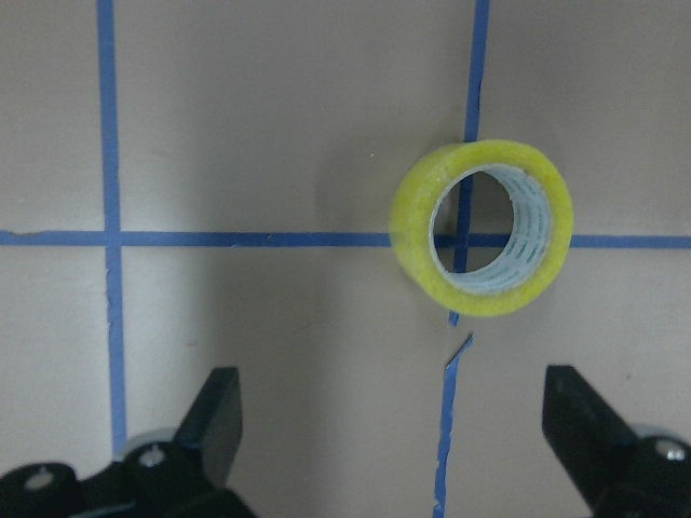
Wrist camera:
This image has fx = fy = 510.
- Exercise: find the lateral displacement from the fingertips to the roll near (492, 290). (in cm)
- Probably 7.4 cm to the right.
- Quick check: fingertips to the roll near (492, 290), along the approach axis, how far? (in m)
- Around 0.167 m forward.
